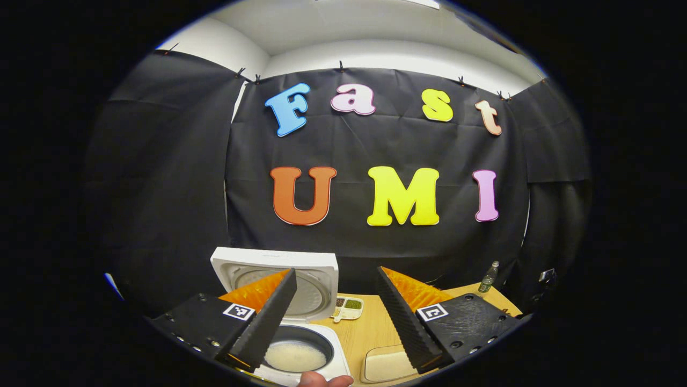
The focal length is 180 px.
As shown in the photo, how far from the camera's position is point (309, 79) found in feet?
2.387

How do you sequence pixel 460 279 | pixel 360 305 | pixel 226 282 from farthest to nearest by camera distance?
1. pixel 460 279
2. pixel 360 305
3. pixel 226 282

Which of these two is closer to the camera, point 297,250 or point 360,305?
point 360,305

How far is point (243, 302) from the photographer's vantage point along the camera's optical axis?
0.241 feet

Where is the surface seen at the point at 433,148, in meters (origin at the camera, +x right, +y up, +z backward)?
(0.409, 0.247, -0.674)

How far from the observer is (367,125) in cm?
71.8

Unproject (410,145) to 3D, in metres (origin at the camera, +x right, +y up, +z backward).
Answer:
(0.298, 0.253, -0.691)

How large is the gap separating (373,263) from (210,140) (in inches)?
38.75

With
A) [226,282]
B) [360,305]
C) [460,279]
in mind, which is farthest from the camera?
[460,279]

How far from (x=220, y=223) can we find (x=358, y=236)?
648mm

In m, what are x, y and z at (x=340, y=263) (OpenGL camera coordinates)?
(-0.014, -0.333, -0.691)

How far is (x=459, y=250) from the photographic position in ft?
2.031

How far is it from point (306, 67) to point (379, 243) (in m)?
1.174

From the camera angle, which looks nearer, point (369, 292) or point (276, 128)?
point (369, 292)

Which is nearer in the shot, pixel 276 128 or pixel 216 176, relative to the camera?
pixel 216 176

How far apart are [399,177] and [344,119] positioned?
391mm

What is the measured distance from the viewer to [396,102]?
0.699 meters

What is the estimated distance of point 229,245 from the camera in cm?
67.7

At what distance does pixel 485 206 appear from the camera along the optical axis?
0.583m

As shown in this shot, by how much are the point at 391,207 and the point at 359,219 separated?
0.476ft

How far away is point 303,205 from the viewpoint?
0.733 metres

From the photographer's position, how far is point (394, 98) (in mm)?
699

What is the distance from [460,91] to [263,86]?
1139mm
